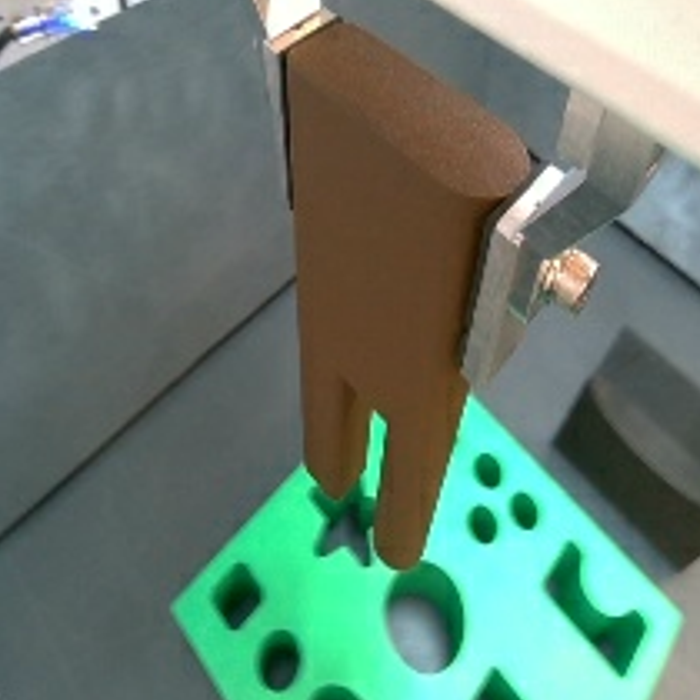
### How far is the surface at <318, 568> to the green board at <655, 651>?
Looks like 22cm.

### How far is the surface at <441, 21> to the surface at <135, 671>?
Looks like 53cm.

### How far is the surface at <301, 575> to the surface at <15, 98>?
Looks like 31cm.

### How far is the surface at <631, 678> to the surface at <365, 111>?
Looks like 33cm.

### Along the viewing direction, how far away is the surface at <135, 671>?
I'd say 35cm.

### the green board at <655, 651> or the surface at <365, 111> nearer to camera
The surface at <365, 111> is closest.

